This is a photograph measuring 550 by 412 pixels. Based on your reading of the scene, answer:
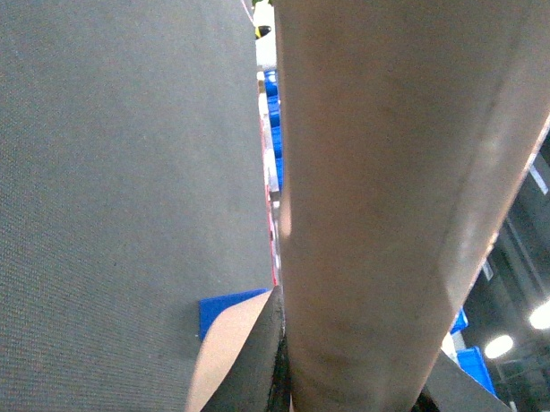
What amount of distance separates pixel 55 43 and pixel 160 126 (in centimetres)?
15.8

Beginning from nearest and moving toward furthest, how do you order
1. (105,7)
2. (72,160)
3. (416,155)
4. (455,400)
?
(416,155), (455,400), (72,160), (105,7)

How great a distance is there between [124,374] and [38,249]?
0.394 ft

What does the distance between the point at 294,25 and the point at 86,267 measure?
0.274 metres

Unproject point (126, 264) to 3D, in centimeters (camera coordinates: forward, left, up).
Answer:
(30.9, 12.7, -5.0)

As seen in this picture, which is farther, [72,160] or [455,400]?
[72,160]

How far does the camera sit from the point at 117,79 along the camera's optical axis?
36.5cm

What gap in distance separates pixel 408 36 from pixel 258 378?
0.194 ft

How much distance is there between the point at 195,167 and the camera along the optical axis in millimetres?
521

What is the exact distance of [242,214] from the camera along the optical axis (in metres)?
0.706

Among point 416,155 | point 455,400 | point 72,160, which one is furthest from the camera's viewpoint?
point 72,160

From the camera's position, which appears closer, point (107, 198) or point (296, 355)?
point (296, 355)

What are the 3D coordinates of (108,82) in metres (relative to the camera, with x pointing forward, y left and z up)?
(0.347, 0.157, 0.117)

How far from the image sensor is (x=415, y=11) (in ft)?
0.109

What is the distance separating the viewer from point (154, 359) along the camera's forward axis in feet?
1.047

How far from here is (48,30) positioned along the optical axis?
28.4 centimetres

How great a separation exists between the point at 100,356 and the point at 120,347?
22 mm

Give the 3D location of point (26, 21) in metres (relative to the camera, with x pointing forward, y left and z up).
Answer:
(0.264, 0.178, 0.132)

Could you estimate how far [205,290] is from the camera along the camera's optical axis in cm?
44.8

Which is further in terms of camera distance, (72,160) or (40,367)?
(72,160)

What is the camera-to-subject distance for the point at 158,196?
389 mm

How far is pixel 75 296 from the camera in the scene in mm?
250

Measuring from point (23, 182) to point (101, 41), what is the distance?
0.614 feet
